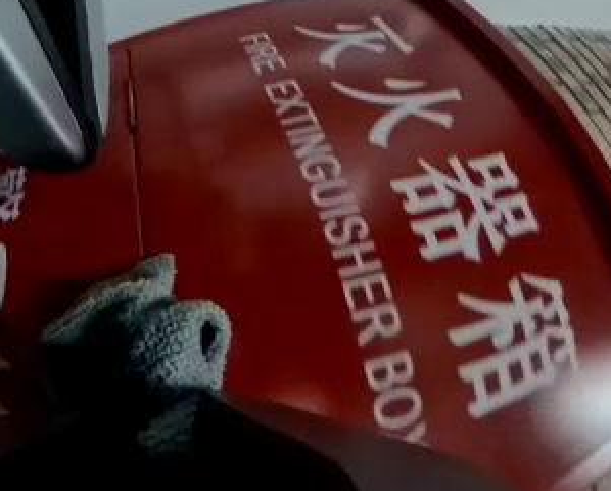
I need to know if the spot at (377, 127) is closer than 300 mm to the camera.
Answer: yes
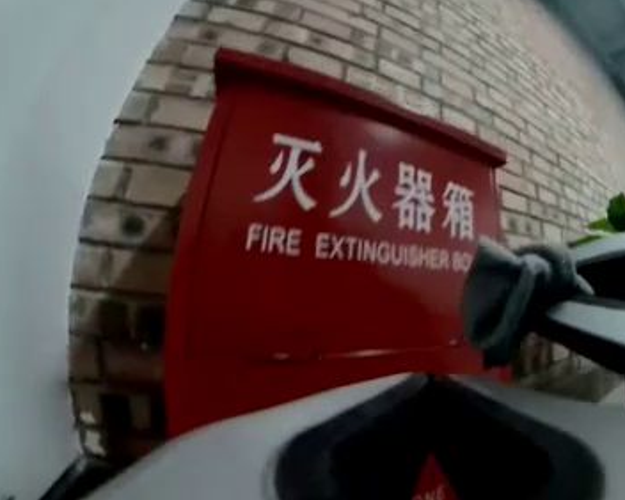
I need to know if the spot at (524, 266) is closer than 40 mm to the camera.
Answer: no
